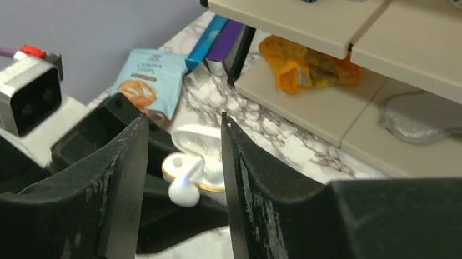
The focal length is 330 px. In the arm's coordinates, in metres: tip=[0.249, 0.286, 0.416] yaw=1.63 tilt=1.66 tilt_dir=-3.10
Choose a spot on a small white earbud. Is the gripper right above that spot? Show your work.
Small white earbud: at (184, 194)
Spot straight below the gripper: (247, 247)
Gap right in the image ≈ -0.019 m
Gap up in the image ≈ -0.002 m
Image right, in the arm's axes = (cos(yaw), sin(yaw)) = (cos(1.63), sin(1.63)) = (-0.059, 0.998)
Image up, in the arm's axes = (-sin(yaw), cos(yaw)) = (-0.998, -0.059)
Move = gap right × image right + gap up × image up = -0.019 × (-0.059, 0.998) + (-0.002) × (-0.998, -0.059) = (0.003, -0.019) m
Goal = tip + move = (0.249, 0.286) + (0.003, -0.019) = (0.252, 0.267) m
Distance to move = √(0.003² + (-0.019)²) = 0.019 m
Lined up (within 0.02 m)? 0.019 < 0.02, so yes
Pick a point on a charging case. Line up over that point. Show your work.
Charging case: at (198, 140)
Spot straight below the gripper: (247, 247)
Gap right in the image ≈ -0.012 m
Gap up in the image ≈ 0.037 m
Image right, in the arm's axes = (cos(yaw), sin(yaw)) = (cos(1.63), sin(1.63)) = (-0.059, 0.998)
Image up, in the arm's axes = (-sin(yaw), cos(yaw)) = (-0.998, -0.059)
Move = gap right × image right + gap up × image up = -0.012 × (-0.059, 0.998) + 0.037 × (-0.998, -0.059) = (-0.036, -0.014) m
Goal = tip + move = (0.249, 0.286) + (-0.036, -0.014) = (0.213, 0.272) m
Distance to move = √((-0.036)² + (-0.014)²) = 0.039 m
Already lined up (within 0.02 m)? 0.039 ≥ 0.02, so no
